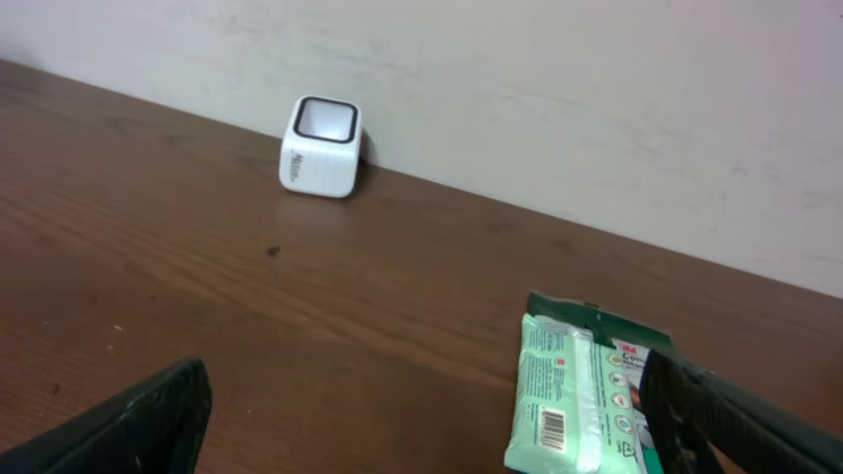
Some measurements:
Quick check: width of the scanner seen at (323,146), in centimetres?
Best guess: 8.8 centimetres.

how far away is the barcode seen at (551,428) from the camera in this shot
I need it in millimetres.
265 millimetres, roughly.

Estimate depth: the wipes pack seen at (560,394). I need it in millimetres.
I'd say 288 millimetres.

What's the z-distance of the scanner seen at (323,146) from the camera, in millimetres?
491 millimetres, roughly.

